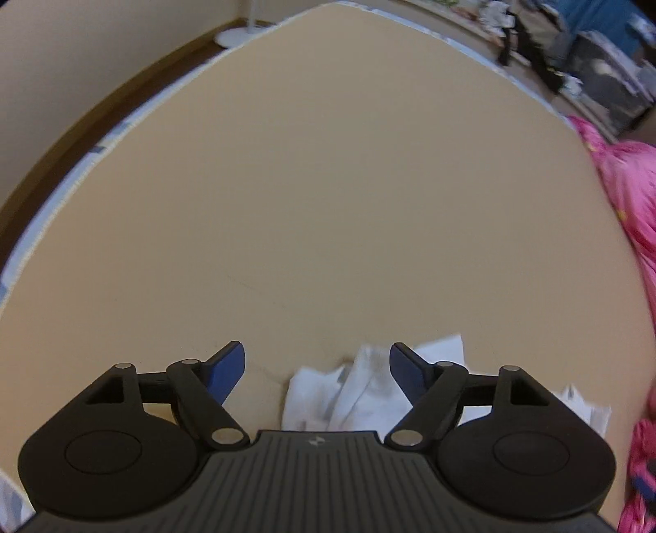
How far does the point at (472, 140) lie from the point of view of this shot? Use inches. 21.7
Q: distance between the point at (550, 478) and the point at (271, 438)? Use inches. 2.5
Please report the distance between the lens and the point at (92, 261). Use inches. 11.1
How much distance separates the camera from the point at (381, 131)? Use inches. 19.0
